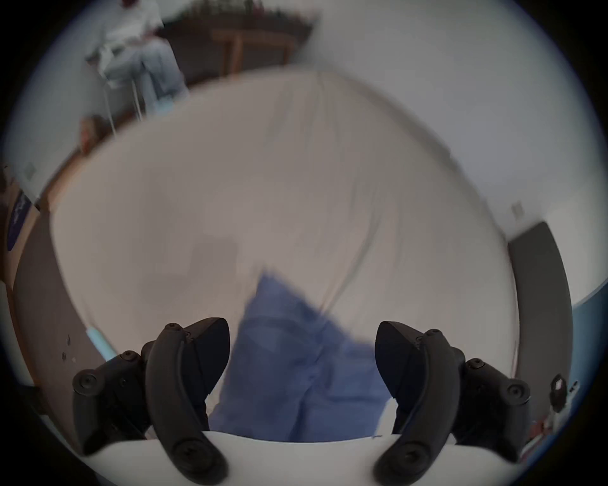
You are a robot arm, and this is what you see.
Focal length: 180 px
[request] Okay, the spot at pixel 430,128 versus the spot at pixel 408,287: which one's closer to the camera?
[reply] the spot at pixel 408,287
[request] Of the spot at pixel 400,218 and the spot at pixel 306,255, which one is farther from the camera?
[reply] the spot at pixel 400,218
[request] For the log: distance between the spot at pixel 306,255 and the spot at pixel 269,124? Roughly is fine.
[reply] 300 mm
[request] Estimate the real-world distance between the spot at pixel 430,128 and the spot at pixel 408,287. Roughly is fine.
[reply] 1179 mm
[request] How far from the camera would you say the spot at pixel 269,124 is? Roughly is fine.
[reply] 333 mm
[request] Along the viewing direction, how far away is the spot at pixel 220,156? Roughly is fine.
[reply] 258 mm
